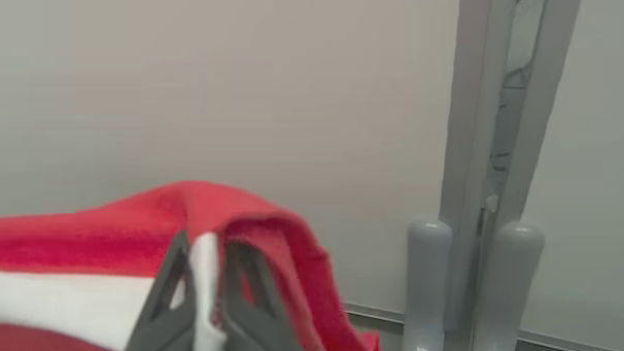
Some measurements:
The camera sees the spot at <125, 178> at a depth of 22.5 in.
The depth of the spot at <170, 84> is 18.0 in.
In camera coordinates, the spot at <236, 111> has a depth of 18.1 in.
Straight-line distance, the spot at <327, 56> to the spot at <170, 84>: 6.0 in.
